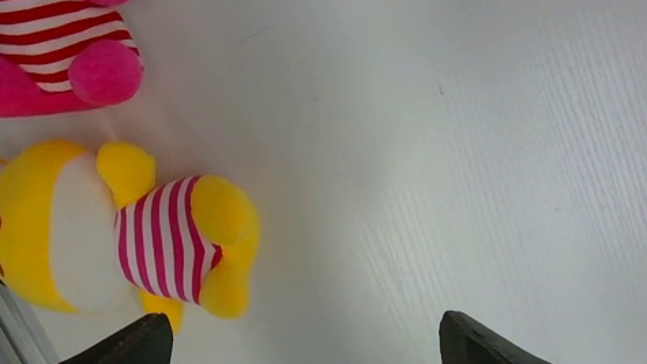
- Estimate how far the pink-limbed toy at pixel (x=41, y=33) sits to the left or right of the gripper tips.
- left: 15.2 centimeters
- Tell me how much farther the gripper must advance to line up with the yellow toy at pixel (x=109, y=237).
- approx. 14.3 centimeters
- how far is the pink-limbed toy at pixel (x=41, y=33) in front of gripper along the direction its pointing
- approx. 21.2 centimeters
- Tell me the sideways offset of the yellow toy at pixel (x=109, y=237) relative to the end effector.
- left: 12.2 centimeters
